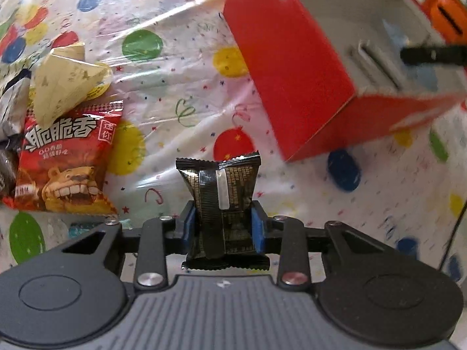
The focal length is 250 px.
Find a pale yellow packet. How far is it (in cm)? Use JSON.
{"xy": [64, 82], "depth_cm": 15.6}
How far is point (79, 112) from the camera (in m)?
0.183
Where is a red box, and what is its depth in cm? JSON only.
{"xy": [314, 95], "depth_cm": 15.0}
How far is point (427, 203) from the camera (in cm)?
21.9
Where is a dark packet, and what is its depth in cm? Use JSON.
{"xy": [221, 187], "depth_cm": 14.1}
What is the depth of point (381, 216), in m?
0.204
